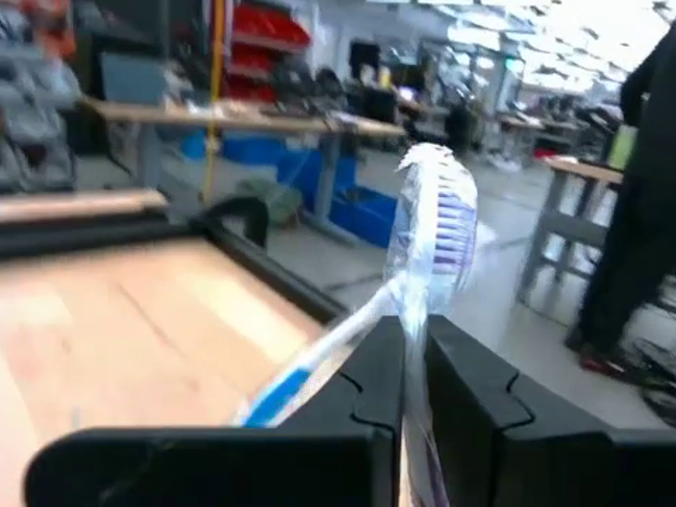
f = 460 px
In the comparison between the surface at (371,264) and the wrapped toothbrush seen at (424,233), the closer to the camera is the wrapped toothbrush seen at (424,233).
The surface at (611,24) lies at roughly 4.856m from the camera.
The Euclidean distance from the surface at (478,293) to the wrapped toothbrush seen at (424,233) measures 2.684m.
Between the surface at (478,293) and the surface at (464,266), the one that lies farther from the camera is the surface at (478,293).
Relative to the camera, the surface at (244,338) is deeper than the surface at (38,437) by 0.110m.
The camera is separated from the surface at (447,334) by 0.092m.
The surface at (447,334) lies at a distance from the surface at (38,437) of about 0.250m.
